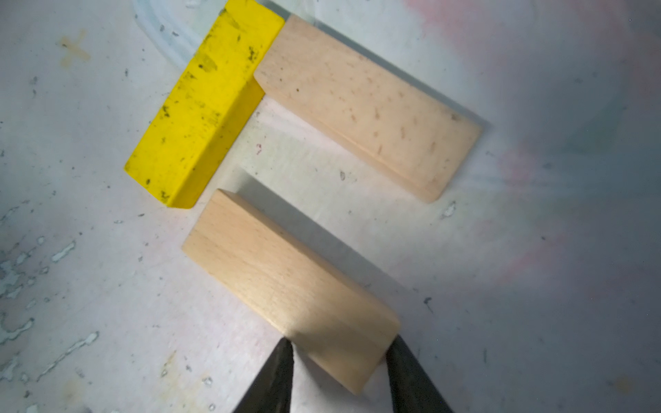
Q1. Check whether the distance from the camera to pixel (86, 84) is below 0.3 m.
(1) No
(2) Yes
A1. 2

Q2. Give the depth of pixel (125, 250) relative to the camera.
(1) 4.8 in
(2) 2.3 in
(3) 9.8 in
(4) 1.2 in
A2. 1

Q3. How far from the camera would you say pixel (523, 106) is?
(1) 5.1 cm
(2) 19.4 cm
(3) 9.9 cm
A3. 3

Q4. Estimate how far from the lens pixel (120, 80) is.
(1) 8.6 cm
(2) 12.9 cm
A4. 2

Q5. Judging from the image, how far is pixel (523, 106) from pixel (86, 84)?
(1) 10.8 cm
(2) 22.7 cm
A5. 2

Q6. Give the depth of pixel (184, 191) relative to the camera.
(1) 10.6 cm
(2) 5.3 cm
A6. 1

